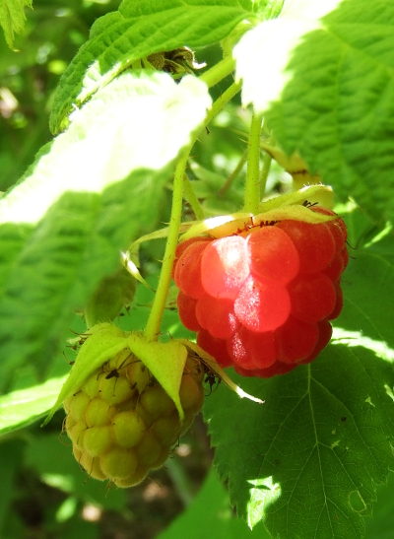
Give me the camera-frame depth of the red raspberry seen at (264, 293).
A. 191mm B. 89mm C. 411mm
B. 89mm
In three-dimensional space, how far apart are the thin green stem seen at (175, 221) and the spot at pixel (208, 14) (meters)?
0.019m.
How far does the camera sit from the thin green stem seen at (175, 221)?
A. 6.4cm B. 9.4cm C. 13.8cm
B. 9.4cm
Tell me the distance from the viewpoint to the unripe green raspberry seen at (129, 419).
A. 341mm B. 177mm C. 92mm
C. 92mm
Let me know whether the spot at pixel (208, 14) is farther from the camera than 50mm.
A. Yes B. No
A. Yes
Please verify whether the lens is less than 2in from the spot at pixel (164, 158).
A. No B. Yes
A. No
